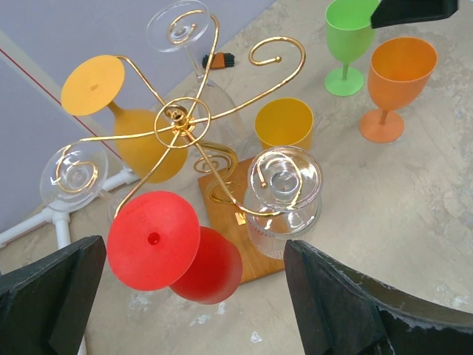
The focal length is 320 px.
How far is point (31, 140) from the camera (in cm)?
62.3
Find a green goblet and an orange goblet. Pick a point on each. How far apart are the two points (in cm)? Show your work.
Green goblet: pixel (350, 32), depth ~ 48.8 cm
Orange goblet: pixel (405, 55), depth ~ 46.6 cm
Gap across the image ~ 8.4 cm
Depth gap = 48.8 - 46.6 = 2.2 cm
Total distance = sqrt(gap across the image**2 + depth gap**2) = sqrt(8.4**2 + 2.2**2) = 8.7 cm
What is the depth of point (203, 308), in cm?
53.2
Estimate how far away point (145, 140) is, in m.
0.385
